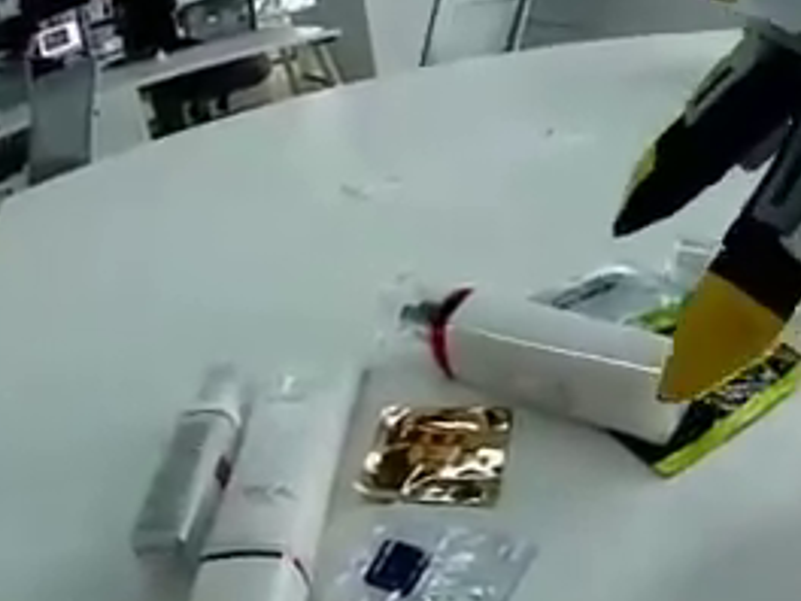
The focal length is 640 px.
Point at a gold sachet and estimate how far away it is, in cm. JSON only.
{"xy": [438, 453], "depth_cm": 29.4}
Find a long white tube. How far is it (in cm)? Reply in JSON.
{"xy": [262, 532], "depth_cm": 22.9}
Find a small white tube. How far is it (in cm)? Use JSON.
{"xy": [565, 365], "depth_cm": 28.8}
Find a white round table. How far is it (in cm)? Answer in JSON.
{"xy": [195, 235], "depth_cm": 57.5}
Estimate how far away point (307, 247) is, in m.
0.508
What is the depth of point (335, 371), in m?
0.350
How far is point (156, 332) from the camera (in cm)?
43.2
